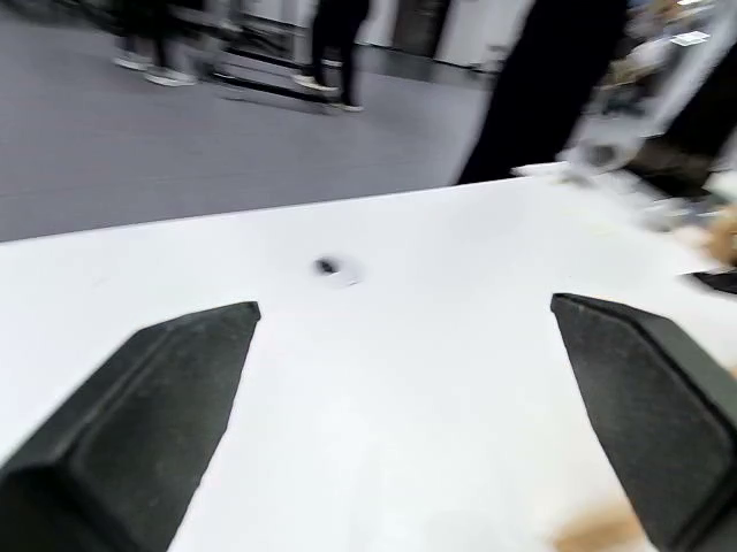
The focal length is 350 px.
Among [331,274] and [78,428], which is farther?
[331,274]

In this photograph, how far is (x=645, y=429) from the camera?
6.4cm

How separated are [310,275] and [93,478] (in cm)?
39.3

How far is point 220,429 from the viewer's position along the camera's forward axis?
0.079 metres

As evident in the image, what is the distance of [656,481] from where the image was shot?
6.1 cm

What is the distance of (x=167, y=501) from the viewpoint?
0.199ft

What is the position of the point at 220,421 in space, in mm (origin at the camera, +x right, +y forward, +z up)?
(-37, 79, -29)

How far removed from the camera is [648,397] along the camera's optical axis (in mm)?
63

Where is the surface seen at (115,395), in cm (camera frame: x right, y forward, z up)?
(-4.0, 5.3, -1.5)

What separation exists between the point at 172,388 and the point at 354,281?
0.390 metres

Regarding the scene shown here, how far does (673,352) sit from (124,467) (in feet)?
0.300

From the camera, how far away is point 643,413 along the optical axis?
6.5 cm

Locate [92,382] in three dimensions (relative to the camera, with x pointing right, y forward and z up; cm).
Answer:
(-4.6, 5.6, -1.4)

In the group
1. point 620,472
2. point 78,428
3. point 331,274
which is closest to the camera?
point 78,428

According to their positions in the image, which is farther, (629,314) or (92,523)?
(629,314)

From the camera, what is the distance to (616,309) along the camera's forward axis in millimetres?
75

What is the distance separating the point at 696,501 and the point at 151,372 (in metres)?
0.090

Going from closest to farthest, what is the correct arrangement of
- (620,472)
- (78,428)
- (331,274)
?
(78,428)
(620,472)
(331,274)

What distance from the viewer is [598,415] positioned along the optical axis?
0.254 ft

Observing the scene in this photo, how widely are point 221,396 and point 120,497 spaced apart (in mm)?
30

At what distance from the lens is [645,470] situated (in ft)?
0.209

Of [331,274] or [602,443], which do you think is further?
[331,274]
